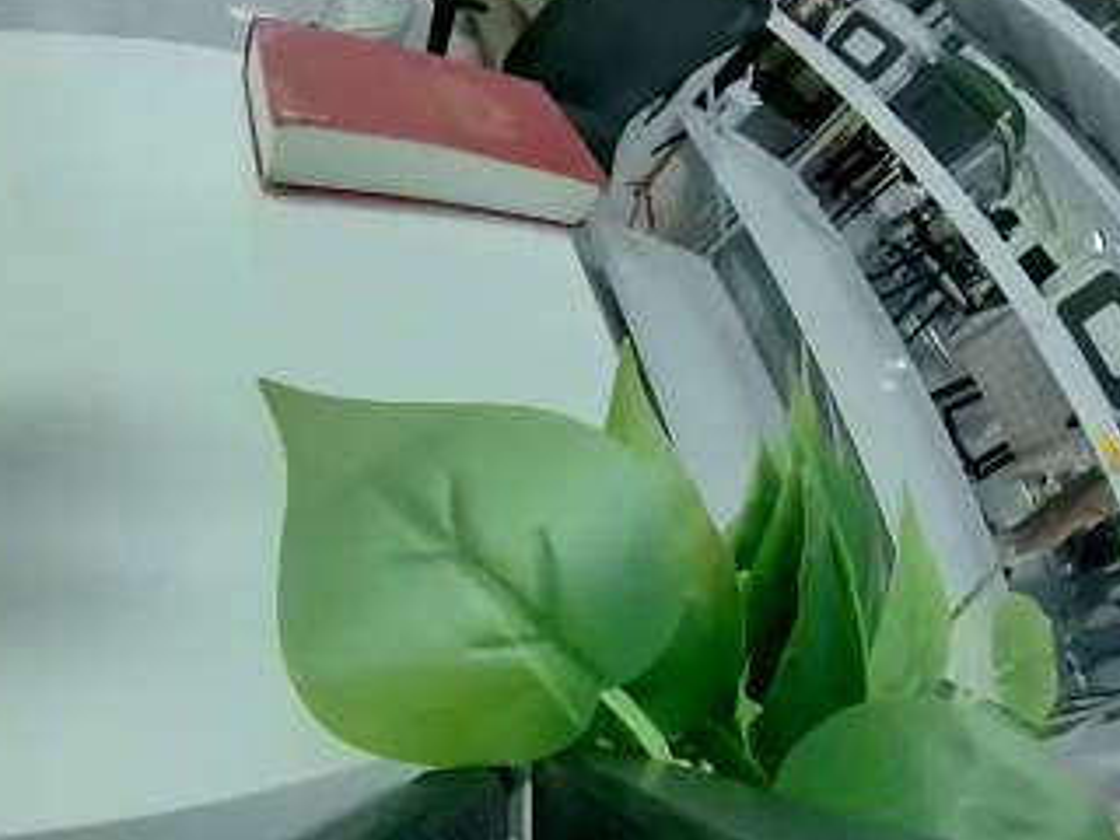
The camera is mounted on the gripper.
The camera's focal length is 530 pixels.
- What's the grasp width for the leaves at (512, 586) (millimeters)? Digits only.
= 75
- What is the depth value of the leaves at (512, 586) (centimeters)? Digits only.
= 9.2
